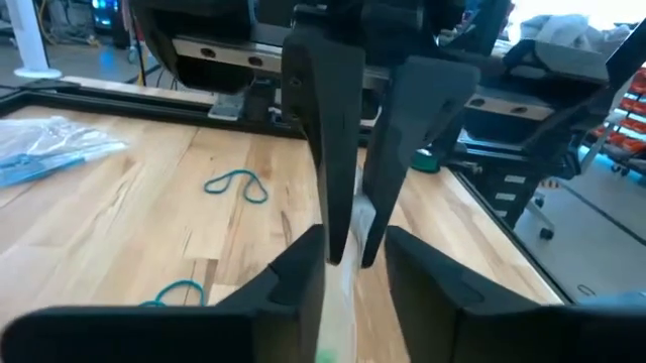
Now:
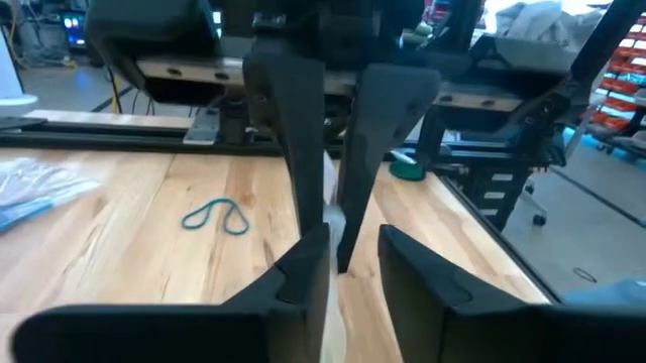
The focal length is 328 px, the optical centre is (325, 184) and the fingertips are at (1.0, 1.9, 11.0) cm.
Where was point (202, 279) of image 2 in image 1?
[222, 239]
